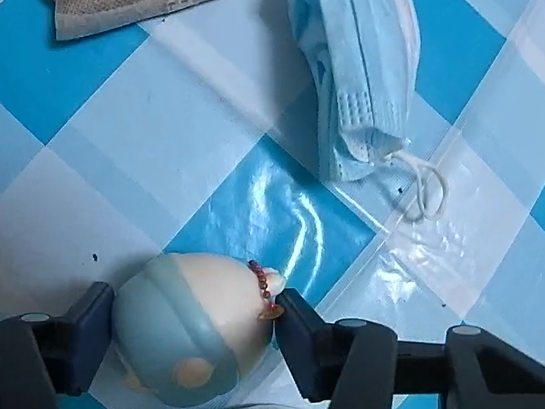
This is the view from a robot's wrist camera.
In the camera's image, would moving the toy straight to the right head it toward the blue face mask? Answer: yes
With a barrier placed midway between the toy and the blue face mask, which side of it in the image, left or right, would the arm reach to grab the blue face mask? Answer: right
